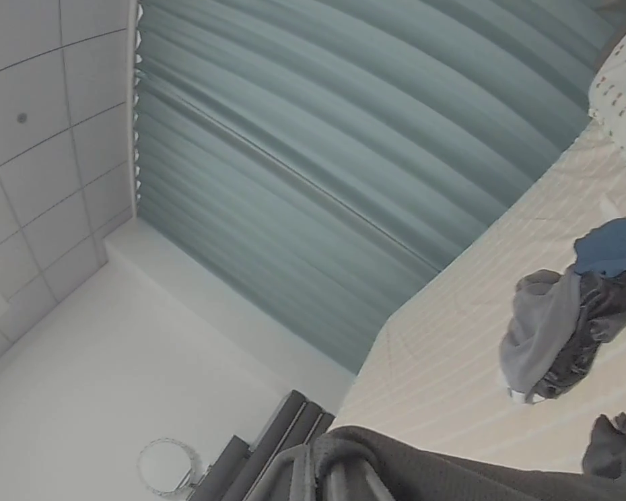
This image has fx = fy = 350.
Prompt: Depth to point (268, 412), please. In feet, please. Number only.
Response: 10.3

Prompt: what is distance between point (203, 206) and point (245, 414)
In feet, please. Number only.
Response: 6.4

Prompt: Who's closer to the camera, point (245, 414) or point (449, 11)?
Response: point (449, 11)

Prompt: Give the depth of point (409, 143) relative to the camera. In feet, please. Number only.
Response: 5.7

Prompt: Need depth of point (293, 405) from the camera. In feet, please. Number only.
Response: 9.7

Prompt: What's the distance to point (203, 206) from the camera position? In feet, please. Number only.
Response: 9.4

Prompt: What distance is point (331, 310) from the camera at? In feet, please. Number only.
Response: 9.4

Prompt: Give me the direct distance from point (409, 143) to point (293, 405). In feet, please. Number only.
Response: 7.8

